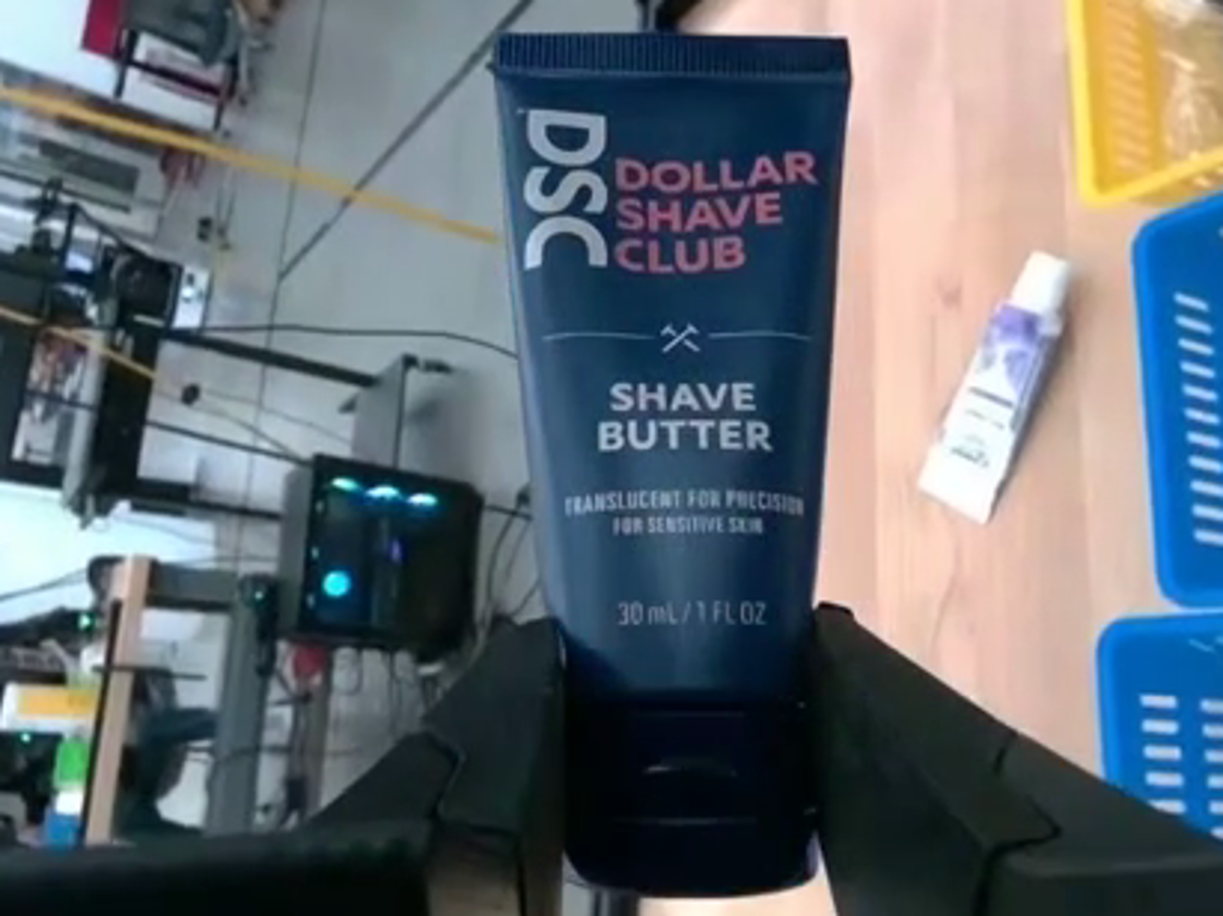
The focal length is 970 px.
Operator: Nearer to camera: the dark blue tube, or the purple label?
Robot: Comparing how far the dark blue tube and the purple label are from the camera, the nearer is the dark blue tube.
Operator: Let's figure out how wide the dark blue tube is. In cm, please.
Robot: Edge to edge, the dark blue tube spans 3.1 cm.
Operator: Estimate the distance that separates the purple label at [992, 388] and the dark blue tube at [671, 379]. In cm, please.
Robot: The vector from the purple label to the dark blue tube has a length of 29.5 cm.
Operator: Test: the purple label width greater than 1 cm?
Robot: Yes
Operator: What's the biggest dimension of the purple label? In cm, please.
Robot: At full length, the purple label measures close to 10.1 cm.
